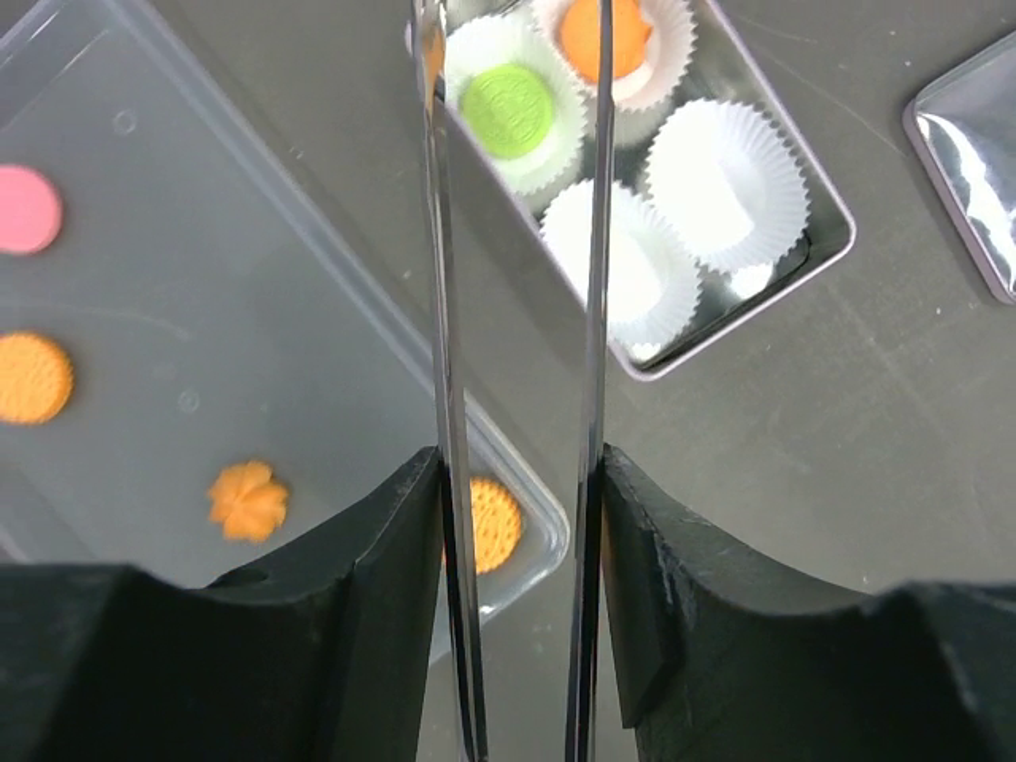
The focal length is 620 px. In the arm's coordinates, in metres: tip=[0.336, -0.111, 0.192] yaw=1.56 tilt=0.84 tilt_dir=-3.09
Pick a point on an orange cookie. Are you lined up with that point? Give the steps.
Orange cookie: at (37, 372)
Where the gripper would land if lowered straight down: (550, 408)
Error right in the image ≈ -0.268 m
Error up in the image ≈ 0.021 m
Image right, in the arm's axes = (cos(yaw), sin(yaw)) = (cos(1.56), sin(1.56)) = (0.011, 1.000)
Image up, in the arm's axes = (-sin(yaw), cos(yaw)) = (-1.000, 0.011)
Move = error right · image right + error up · image up = -0.268 · (0.011, 1.000) + 0.021 · (-1.000, 0.011) = (-0.024, -0.268) m
New position = tip + move = (0.336, -0.111) + (-0.024, -0.268) = (0.312, -0.379) m
Length of the move = √((-0.024)² + (-0.268)²) = 0.269 m
Lined up (within 0.02 m)? 0.269 ≥ 0.02, so no
